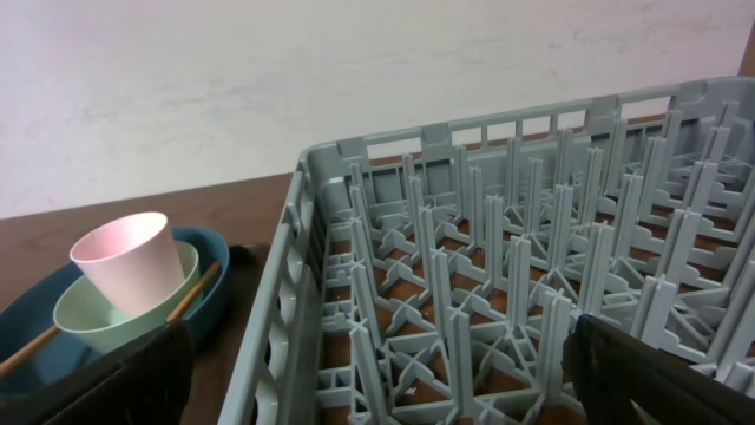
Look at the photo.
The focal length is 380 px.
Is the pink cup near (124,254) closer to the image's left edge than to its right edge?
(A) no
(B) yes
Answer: B
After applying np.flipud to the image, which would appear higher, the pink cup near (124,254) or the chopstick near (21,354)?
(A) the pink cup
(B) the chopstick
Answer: B
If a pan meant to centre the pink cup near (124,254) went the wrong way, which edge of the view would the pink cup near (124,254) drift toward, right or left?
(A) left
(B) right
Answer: A
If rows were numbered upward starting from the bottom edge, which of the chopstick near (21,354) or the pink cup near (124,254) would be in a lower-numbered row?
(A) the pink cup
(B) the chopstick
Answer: B
